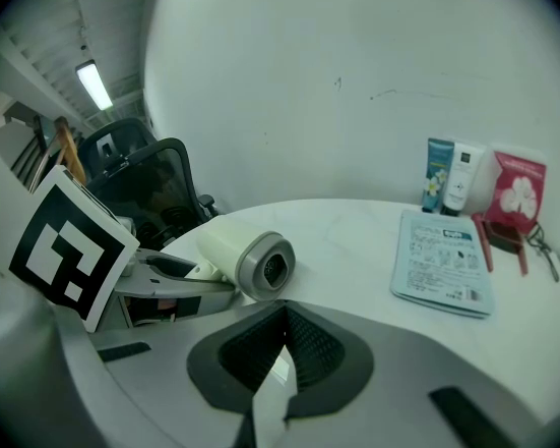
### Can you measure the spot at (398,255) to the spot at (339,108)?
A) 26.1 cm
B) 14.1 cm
A

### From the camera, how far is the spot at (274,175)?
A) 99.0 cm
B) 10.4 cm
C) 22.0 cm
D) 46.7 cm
D

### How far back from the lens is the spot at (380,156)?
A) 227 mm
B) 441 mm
A

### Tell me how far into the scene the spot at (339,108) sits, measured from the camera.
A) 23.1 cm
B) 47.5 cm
A

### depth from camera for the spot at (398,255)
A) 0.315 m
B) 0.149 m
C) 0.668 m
B

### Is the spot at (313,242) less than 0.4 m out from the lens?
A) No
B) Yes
B

